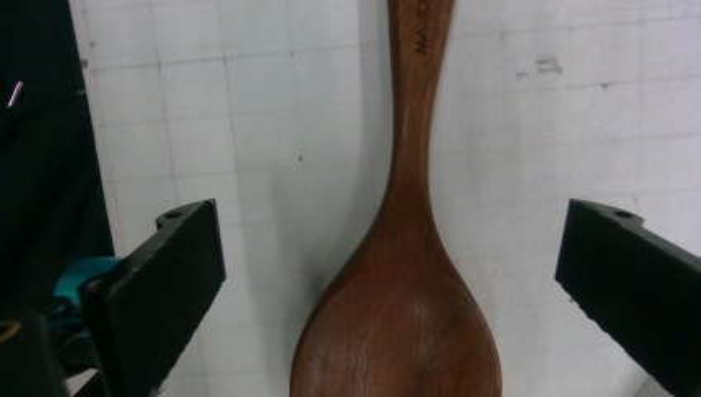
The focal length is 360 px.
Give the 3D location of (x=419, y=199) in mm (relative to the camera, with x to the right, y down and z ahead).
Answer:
(22, 0, 117)

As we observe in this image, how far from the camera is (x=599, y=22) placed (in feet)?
0.398

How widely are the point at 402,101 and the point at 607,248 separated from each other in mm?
68

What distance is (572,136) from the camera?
0.127m

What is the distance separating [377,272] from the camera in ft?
0.389

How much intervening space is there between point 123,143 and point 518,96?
14.2cm

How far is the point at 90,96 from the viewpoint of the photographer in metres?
0.127

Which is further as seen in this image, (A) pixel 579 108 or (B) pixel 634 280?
(A) pixel 579 108

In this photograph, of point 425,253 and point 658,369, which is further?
point 425,253

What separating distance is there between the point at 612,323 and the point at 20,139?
0.973 ft

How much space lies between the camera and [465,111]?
0.126 m

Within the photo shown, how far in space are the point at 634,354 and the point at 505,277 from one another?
6.2 centimetres

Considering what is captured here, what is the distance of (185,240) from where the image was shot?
0.078m

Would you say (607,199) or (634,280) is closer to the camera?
(634,280)

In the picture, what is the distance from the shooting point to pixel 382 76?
0.125 meters

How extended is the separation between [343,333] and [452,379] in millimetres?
42

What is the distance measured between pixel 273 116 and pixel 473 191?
76mm

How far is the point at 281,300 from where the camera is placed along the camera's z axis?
0.137 m

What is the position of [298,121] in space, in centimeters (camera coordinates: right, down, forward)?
(-1.8, -2.7, 12.7)

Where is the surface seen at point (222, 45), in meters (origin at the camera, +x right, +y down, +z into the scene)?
(-0.044, -0.053, 0.124)

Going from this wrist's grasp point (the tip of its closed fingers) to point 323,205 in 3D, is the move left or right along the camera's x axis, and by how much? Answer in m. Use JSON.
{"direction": "left", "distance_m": 0.019}

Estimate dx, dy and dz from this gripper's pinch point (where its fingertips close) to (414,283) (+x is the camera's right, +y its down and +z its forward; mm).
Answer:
(12, 22, 7)

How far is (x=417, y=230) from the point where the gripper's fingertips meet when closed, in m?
0.015

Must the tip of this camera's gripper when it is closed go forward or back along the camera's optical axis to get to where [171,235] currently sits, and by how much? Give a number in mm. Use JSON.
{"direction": "back", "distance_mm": 40}

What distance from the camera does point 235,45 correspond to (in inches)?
4.89
